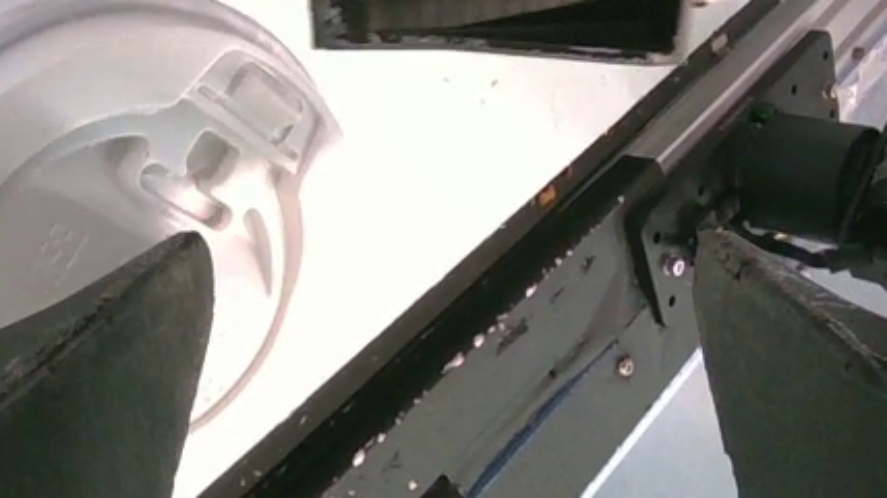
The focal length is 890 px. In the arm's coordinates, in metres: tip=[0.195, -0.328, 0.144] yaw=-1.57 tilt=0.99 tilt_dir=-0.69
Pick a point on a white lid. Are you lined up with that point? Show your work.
White lid: pixel (98, 121)
Spot straight below the gripper: (113, 146)
Offset right in the image ≈ -0.044 m
Offset up in the image ≈ 0.023 m
Image right, in the arm's axes = (cos(yaw), sin(yaw)) = (cos(-1.57), sin(-1.57)) = (0.001, -1.000)
Image up, in the arm's axes = (-sin(yaw), cos(yaw)) = (1.000, 0.001)
Move = offset right * image right + offset up * image up = -0.044 * (0.001, -1.000) + 0.023 * (1.000, 0.001) = (0.023, 0.044) m
Target = tip + move = (0.195, -0.328) + (0.023, 0.044) = (0.218, -0.284) m
Distance to move = sqrt(0.023^2 + 0.044^2) = 0.050 m
Lined up (within 0.02 m)? 0.050 >= 0.02, so no
